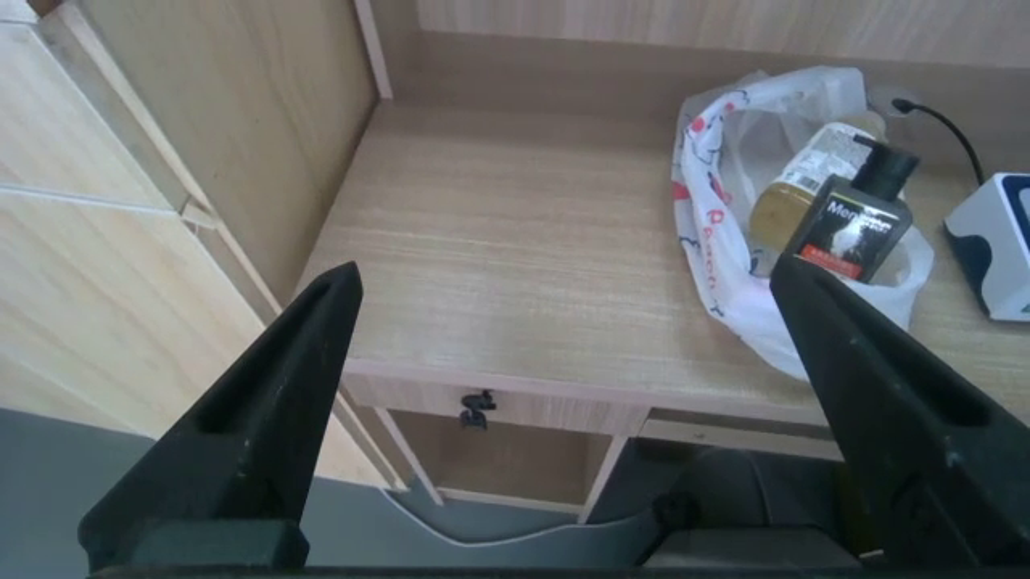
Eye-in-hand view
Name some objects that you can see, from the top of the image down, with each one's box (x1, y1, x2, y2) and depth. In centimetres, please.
1. wooden cabinet: [0, 0, 1030, 519], 54.6 cm
2. white plastic bag: [671, 68, 933, 380], 56.2 cm
3. yellowish plastic bottle: [748, 111, 885, 253], 46.2 cm
4. black Mentholatum bottle: [785, 135, 919, 283], 40.3 cm
5. white electronic device: [945, 174, 1030, 322], 45.2 cm

